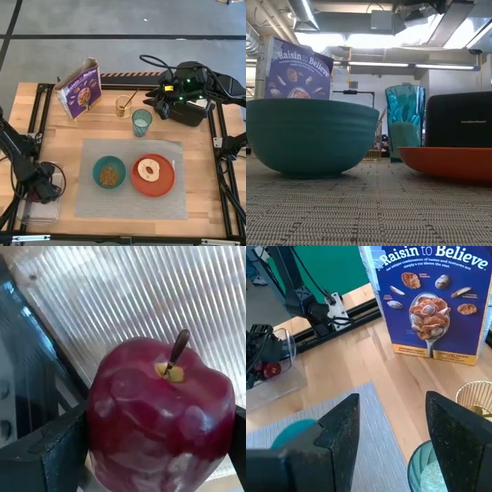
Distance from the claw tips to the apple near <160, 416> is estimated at four centimetres.
